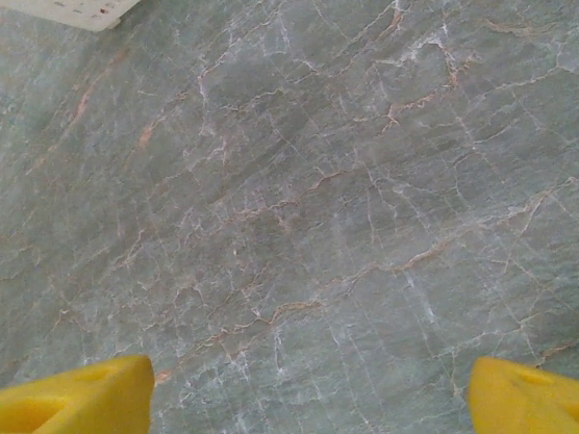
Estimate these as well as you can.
**Question:** Need the farther of the spot at pixel (20, 307) and the spot at pixel (536, 167) from the camera.
**Answer:** The spot at pixel (20, 307) is further away.

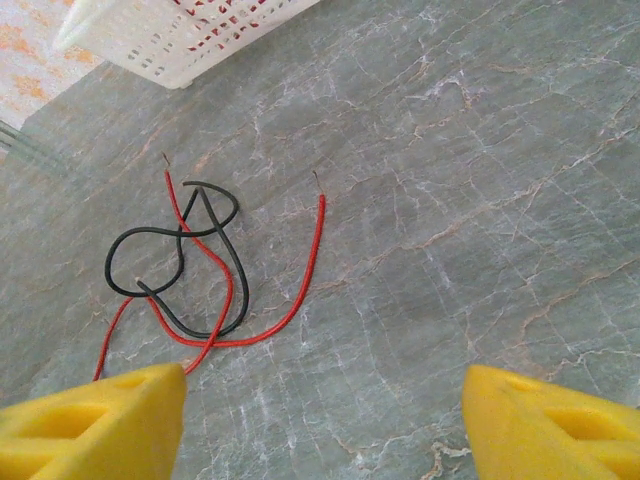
**Question:** Need the farther of the spot at pixel (463, 227) and the spot at pixel (227, 350) from the camera.
**Answer:** The spot at pixel (227, 350) is further away.

